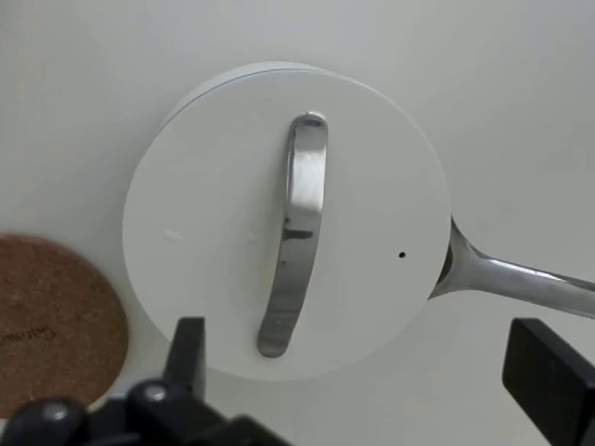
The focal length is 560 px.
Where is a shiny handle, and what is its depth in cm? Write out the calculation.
Pixel: (310, 128)
Opposite edges: (277, 356), (315, 114)
Apparent size = √((315 − 277)² + (356 − 114)²) = 245 px
Physical size ≈ 14.6 cm
Distance = focal length × physical size ÷ apparent size = 560 × 14.6 ÷ 245 = 33.4 cm
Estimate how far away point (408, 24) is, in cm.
41.2
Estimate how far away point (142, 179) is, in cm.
31.4
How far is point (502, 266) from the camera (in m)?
0.37
